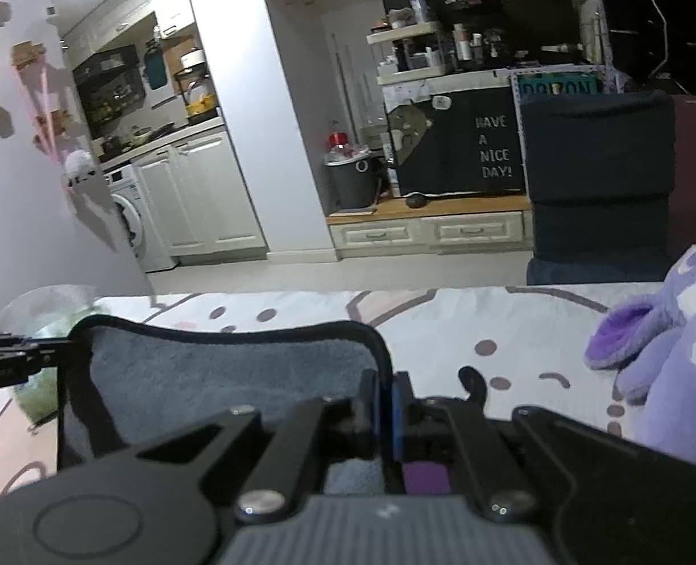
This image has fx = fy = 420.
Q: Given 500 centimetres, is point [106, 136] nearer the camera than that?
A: Yes.
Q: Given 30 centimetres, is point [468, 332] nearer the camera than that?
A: No.
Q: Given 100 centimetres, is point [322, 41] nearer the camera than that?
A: No.
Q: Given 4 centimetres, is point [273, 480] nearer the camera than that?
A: No.
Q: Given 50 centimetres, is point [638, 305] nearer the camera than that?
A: Yes.
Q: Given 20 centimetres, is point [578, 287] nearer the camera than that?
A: No.
